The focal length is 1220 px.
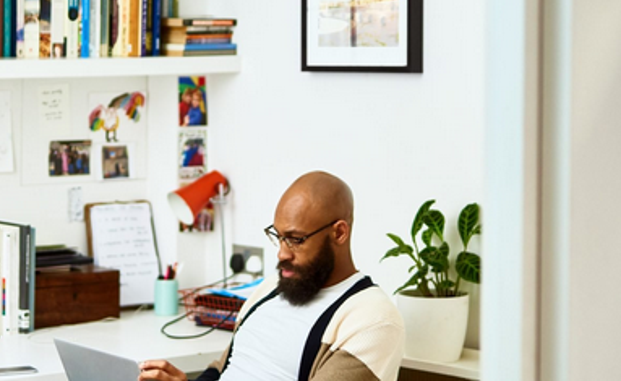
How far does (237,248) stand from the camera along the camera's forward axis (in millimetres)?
4165

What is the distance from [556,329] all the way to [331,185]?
63.5 inches

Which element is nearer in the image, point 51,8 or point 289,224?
point 289,224

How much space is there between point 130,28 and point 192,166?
0.56 m

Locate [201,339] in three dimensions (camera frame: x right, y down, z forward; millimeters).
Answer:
(-323, 444, 3620)

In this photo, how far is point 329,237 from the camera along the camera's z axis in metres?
3.19

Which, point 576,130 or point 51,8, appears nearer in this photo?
point 576,130

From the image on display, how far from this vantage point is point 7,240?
12.0ft

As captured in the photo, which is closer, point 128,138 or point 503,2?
point 503,2

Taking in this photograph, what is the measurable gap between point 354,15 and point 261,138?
0.59 m

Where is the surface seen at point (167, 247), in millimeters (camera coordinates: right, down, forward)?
(-497, 197, 4241)

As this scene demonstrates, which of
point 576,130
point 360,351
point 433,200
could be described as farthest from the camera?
point 433,200

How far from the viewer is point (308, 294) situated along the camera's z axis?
10.5ft

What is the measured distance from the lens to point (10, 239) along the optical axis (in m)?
3.65

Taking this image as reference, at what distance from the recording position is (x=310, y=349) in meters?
3.06

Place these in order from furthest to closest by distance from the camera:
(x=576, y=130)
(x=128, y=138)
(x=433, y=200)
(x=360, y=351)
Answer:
1. (x=128, y=138)
2. (x=433, y=200)
3. (x=360, y=351)
4. (x=576, y=130)

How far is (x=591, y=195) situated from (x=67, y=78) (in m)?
2.69

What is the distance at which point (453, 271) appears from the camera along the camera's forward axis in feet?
11.5

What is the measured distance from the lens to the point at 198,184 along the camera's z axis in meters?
4.03

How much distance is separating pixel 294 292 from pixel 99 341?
2.27 ft

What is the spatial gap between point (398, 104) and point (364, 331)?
89 centimetres

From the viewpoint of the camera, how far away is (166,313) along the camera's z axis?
4003 mm

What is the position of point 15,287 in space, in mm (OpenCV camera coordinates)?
(-893, 294, 3663)
